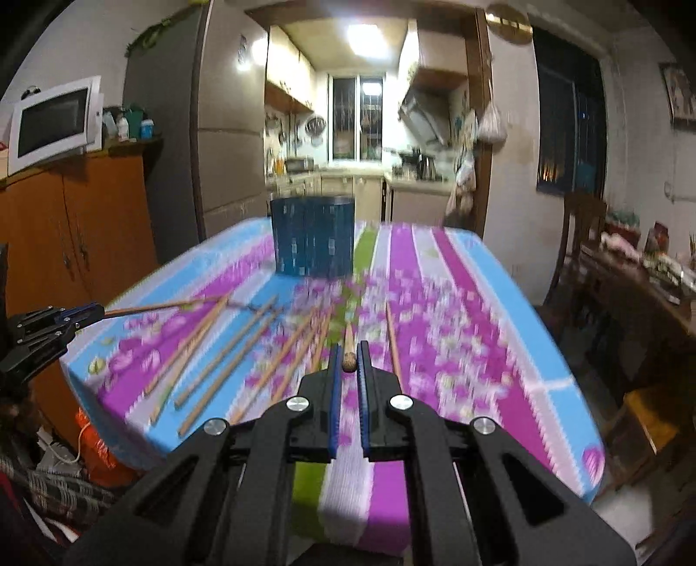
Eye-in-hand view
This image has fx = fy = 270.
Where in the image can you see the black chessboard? not visible
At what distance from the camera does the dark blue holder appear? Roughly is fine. 432 millimetres
